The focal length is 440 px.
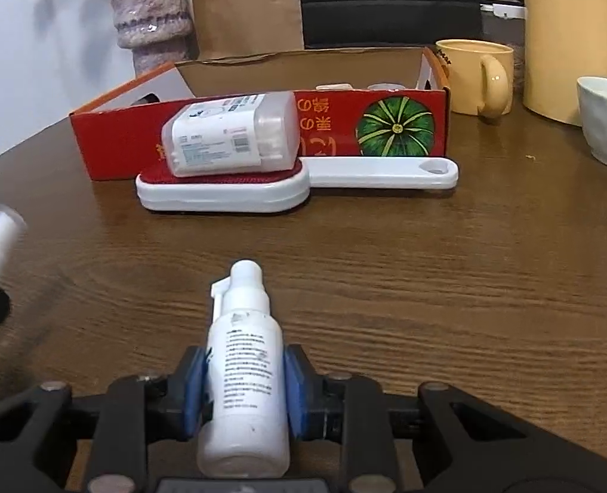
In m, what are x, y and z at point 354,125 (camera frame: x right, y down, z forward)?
(0.038, -0.088, 0.314)

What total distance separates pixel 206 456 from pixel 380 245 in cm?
18.4

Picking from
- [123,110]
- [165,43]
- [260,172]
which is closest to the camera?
[260,172]

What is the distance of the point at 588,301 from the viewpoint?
20.2 centimetres

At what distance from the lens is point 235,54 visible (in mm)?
667

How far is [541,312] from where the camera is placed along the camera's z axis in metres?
0.200

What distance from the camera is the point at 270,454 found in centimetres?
10.0

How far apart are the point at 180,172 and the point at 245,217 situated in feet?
0.175

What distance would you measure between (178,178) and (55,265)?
10.7 centimetres

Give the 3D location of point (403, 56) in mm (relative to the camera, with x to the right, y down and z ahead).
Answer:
(122, -220, 477)

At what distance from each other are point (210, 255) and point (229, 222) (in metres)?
0.040

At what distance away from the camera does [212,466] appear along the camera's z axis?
98mm

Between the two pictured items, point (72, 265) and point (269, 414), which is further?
point (72, 265)

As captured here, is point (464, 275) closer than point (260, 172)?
Yes

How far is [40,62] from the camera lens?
85.3 centimetres

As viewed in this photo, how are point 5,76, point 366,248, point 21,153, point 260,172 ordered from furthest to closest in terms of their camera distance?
point 5,76 → point 21,153 → point 260,172 → point 366,248

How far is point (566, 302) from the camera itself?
20.3 centimetres

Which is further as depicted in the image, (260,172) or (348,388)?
(260,172)

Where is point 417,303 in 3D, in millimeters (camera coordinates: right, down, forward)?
(57, 28, 215)

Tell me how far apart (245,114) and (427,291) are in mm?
149

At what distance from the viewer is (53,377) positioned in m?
0.186

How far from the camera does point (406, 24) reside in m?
0.539

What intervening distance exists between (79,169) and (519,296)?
1.423ft
